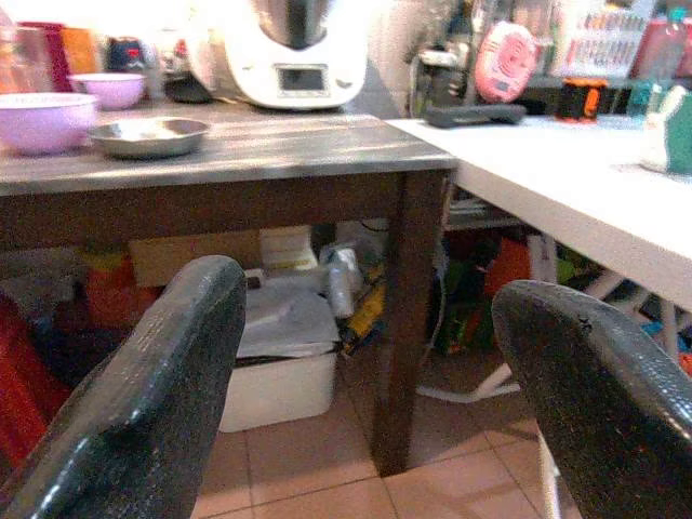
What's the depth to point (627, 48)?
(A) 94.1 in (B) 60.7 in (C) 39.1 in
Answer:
(C) 39.1 in
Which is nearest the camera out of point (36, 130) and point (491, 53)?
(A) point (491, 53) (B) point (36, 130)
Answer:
(B) point (36, 130)
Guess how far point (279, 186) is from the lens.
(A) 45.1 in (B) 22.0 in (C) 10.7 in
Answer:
(B) 22.0 in
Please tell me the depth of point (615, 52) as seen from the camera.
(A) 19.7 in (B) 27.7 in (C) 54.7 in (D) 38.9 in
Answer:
(D) 38.9 in
